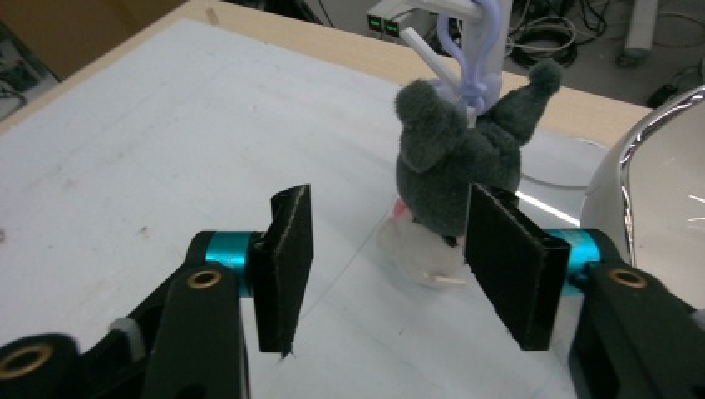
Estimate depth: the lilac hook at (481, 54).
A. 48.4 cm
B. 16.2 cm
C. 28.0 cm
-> B
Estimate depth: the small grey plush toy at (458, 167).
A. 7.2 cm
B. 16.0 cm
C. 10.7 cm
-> B
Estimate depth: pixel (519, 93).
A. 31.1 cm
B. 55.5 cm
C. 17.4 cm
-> C
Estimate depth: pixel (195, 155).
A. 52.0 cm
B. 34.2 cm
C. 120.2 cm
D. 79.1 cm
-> B
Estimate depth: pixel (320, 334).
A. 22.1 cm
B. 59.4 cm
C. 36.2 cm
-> A
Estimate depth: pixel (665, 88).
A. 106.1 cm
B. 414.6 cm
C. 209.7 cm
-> A
